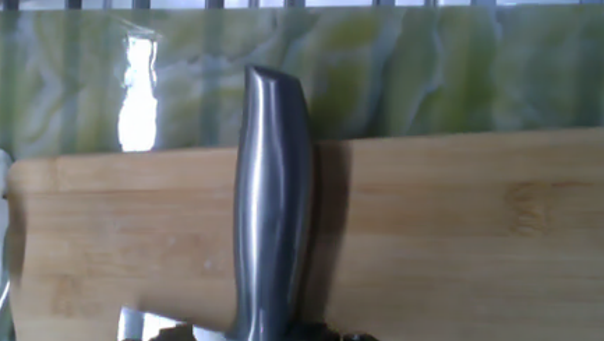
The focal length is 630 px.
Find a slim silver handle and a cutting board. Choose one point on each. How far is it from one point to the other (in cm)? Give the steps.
Slim silver handle: pixel (274, 165), depth ≈ 24.6 cm
Cutting board: pixel (504, 241), depth ≈ 23.8 cm
Difference across the image ≈ 9.1 cm
Depth difference = 24.6 − 23.8 = 0.8 cm
Total distance = √(difference across the image² + depth difference²) = √(9.1² + 0.8²) = 9.1 cm
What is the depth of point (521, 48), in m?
0.251
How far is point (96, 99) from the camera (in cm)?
32.2
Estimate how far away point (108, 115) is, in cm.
31.9
